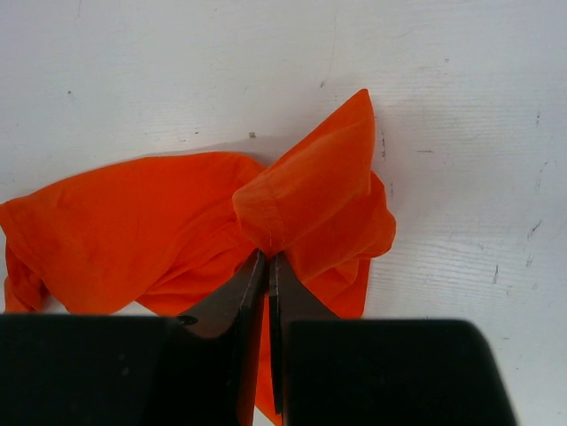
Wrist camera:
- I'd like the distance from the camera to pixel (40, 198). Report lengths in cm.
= 37.6
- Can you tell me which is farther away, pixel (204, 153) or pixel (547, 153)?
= pixel (204, 153)
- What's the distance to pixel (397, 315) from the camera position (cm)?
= 30.2
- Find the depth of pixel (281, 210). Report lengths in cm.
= 15.6
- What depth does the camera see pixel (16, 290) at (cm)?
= 39.4
